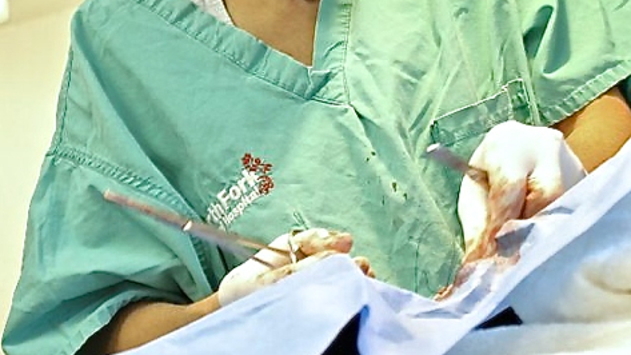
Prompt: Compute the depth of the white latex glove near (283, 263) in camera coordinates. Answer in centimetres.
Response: 128.5 cm

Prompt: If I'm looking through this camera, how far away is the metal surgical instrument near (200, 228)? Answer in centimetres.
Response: 123.9 cm

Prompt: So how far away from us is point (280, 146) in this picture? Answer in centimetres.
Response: 155.1 cm

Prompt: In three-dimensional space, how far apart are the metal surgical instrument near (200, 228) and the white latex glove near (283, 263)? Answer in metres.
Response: 0.080 m

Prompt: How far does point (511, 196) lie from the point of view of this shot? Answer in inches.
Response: 50.4 in

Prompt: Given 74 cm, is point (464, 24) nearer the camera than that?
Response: No

